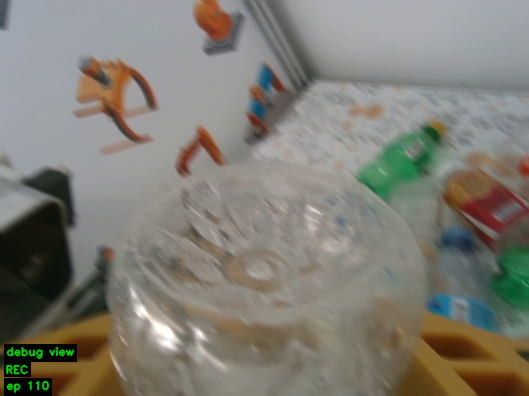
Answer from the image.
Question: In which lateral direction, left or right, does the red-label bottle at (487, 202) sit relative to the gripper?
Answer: right

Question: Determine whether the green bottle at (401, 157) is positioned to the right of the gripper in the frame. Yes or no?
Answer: yes

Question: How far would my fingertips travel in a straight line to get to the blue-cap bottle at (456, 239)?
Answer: 14.1 in

